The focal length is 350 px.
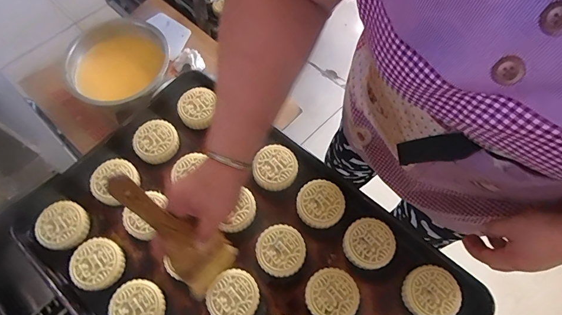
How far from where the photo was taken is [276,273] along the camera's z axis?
481 mm

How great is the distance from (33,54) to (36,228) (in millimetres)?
1456

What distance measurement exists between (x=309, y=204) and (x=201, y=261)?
7.02 inches

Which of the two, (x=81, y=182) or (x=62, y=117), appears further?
(x=62, y=117)

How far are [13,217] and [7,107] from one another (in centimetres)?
27.3

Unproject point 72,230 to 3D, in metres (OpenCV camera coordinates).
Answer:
(-0.312, 0.110, 0.496)

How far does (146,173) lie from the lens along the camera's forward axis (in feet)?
1.83

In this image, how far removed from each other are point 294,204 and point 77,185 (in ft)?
1.13

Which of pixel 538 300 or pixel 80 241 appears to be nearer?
pixel 80 241

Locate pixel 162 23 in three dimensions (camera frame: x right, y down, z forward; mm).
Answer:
(-305, -342, 888)

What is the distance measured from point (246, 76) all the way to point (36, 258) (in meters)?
0.41

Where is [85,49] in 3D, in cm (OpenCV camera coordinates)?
(-44.3, -24.4, 77.2)

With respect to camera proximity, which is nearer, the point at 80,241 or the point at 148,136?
the point at 80,241

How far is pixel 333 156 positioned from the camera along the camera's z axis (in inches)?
37.49

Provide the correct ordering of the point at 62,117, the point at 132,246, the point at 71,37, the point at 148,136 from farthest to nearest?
the point at 71,37
the point at 62,117
the point at 148,136
the point at 132,246

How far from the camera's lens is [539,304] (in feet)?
3.92

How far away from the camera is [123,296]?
0.46m

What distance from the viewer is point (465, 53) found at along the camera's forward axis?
22.0cm

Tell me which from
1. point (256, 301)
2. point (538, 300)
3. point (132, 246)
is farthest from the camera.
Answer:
point (538, 300)

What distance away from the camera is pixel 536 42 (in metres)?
0.19

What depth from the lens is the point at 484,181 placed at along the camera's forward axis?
1.392ft

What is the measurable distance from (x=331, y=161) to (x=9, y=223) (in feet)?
2.36

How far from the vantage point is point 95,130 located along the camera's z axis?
2.498ft
